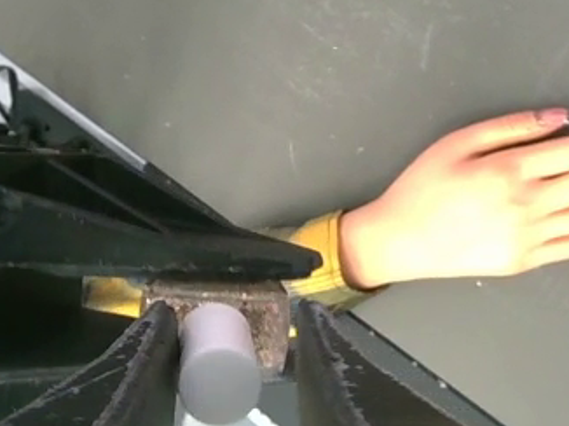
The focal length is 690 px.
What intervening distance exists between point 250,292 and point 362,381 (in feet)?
0.238

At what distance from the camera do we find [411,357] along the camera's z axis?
1.500 feet

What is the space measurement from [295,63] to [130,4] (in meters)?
0.151

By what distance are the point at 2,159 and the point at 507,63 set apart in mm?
301

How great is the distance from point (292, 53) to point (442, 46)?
0.101 m

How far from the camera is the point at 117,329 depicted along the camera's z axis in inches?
7.41

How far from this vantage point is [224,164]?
1.647 ft

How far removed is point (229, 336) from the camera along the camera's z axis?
13.9cm

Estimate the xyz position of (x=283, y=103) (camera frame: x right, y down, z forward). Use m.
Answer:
(-0.001, -0.074, 0.467)

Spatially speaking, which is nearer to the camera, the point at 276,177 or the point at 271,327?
the point at 271,327

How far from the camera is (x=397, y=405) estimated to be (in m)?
0.090

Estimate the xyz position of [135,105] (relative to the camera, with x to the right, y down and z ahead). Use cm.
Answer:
(-11.8, -8.4, 53.5)

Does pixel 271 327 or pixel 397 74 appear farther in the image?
pixel 397 74

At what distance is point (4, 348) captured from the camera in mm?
167

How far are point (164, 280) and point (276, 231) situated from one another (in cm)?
30.6

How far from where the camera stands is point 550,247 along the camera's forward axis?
1.242ft

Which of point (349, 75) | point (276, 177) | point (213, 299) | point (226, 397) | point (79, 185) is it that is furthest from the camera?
point (276, 177)

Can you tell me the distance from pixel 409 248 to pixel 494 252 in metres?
0.047

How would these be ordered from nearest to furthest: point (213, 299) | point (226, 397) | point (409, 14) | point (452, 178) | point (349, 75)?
point (226, 397), point (213, 299), point (452, 178), point (409, 14), point (349, 75)

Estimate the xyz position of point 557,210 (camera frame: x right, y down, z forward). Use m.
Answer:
(0.144, -0.001, 0.367)

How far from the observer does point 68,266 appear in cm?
15.4

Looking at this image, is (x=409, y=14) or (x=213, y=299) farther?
(x=409, y=14)

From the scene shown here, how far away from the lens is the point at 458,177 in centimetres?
38.3
